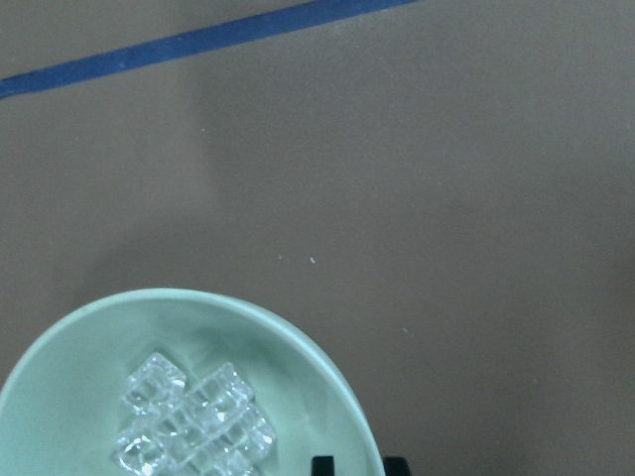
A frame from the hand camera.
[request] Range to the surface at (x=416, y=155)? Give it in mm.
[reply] It's about 186 millimeters away.
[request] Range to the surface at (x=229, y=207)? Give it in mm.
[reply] It's about 196 millimeters away.
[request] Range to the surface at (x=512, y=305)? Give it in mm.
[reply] It's about 183 millimeters away.
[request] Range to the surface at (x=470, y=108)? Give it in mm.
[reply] It's about 183 millimeters away.
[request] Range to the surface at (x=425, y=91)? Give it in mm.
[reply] It's about 185 millimeters away.
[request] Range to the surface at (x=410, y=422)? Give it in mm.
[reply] It's about 190 millimeters away.
